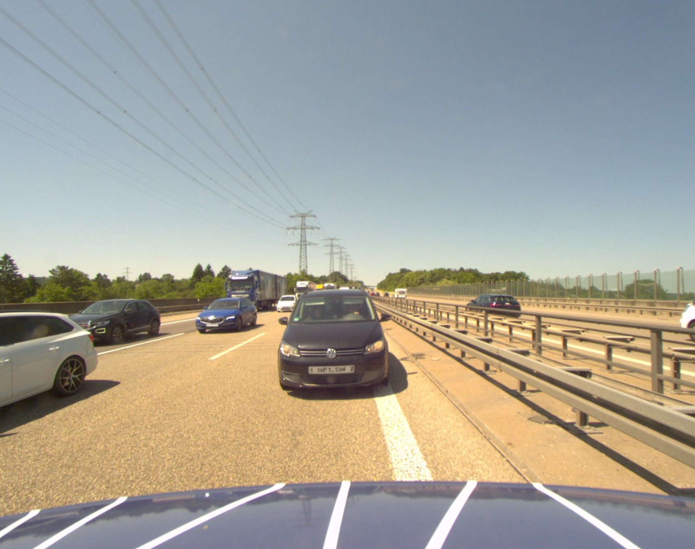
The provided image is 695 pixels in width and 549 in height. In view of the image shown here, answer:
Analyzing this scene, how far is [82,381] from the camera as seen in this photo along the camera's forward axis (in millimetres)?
6229

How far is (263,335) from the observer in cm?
1517

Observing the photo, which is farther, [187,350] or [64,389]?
[187,350]

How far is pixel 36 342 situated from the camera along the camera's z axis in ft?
18.0

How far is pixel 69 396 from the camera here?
5906 millimetres

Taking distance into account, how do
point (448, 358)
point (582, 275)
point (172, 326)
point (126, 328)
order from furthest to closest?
1. point (582, 275)
2. point (172, 326)
3. point (126, 328)
4. point (448, 358)

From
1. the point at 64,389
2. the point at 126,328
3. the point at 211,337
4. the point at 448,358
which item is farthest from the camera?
the point at 211,337

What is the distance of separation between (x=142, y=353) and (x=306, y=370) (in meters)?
8.02

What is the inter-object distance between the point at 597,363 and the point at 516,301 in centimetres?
939

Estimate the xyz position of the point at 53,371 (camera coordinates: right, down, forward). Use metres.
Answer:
(-4.47, 1.47, 5.57)

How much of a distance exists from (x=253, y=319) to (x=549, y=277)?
39.5m

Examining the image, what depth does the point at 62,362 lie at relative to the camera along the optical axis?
18.9ft

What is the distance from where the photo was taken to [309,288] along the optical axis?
234 feet

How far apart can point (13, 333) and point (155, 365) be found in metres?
4.06

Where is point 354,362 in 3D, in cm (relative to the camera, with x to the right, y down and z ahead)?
(9, 126, 529)

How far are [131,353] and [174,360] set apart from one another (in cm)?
260

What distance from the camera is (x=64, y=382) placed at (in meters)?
5.83

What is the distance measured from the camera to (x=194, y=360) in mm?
9647

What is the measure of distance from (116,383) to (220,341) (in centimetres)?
634

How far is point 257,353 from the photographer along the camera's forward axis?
1070cm

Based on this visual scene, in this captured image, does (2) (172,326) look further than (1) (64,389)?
Yes

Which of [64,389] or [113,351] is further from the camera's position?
[113,351]

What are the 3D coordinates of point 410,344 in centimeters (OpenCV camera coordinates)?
(182, 204, 1070)
